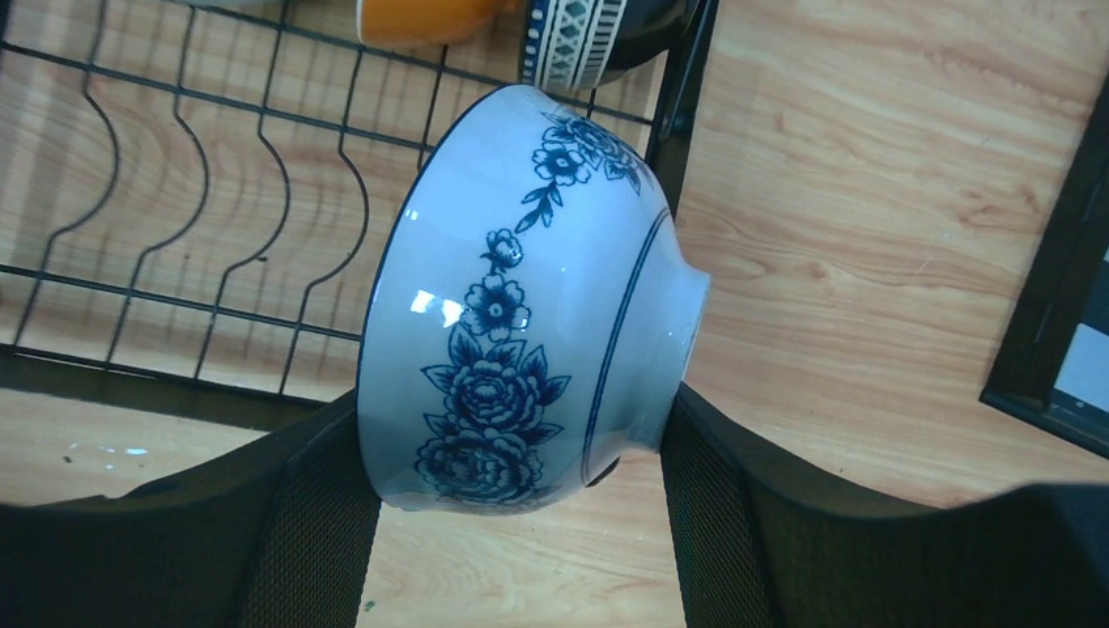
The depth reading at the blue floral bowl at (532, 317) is 4.0 in.
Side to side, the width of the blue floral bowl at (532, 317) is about 2.5 in.
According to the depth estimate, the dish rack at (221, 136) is 10.3 in from the camera.
